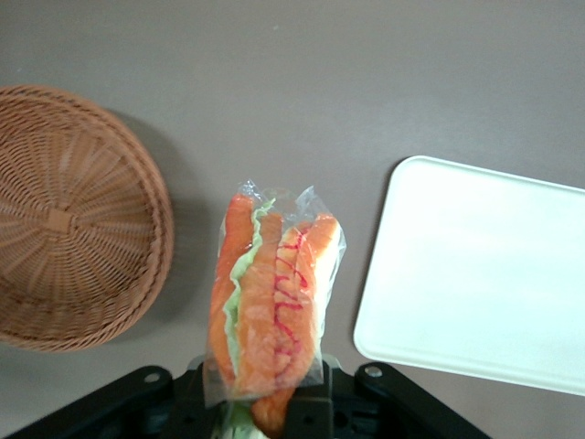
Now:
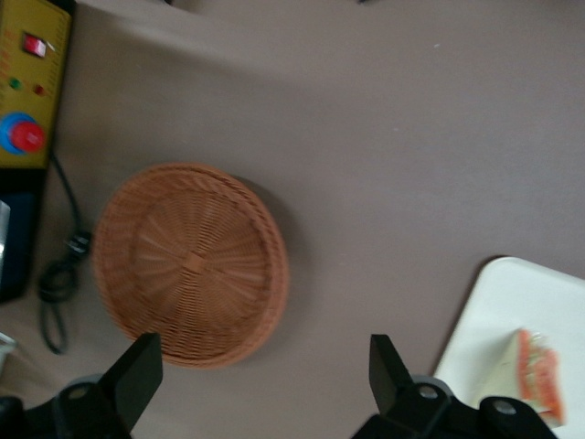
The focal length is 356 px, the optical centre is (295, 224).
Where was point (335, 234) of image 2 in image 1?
[227, 161]
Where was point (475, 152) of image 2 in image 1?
[366, 44]
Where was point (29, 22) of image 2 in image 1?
out of view
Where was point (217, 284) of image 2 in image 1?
[92, 243]
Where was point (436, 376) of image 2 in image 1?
[361, 307]
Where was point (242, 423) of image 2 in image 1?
hidden
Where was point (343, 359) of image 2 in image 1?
hidden
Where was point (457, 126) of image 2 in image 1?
[343, 16]
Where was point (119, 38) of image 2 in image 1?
out of view
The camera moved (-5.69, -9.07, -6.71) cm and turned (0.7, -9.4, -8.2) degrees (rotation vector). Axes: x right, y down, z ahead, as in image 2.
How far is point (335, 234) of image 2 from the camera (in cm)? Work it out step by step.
Match in image 1: (227, 161)
Lens distortion: small
With the camera's turn undone = (227, 161) rotated by (-0.7, 9.4, 8.2) degrees = (295, 162)
Shift in y = 162 − 234 = -72 px
Pixels from centre = 162 − 224 = -62 px
Depth = (focal length × move down − pixels from centre × move ahead) / shift = (356 × (-9.07) − (-62) × (-6.71)) / (-72) = (-3228.92 − 416.02) / (-72) = -3644.94 / (-72) = 50.6 cm
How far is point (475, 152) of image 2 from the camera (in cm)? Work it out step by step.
Match in image 1: (366, 44)
Lens distortion: small
With the camera's turn undone = (366, 44) rotated by (-0.7, 9.4, 8.2) degrees = (455, 57)
Shift in y = 57 − 152 = -95 px
Pixels from centre = 57 − 224 = -167 px
Depth = (focal length × move down − pixels from centre × move ahead) / shift = (356 × (-9.07) − (-167) × (-6.71)) / (-95) = (-3228.92 − 1120.57) / (-95) = -4349.49 / (-95) = 45.8 cm
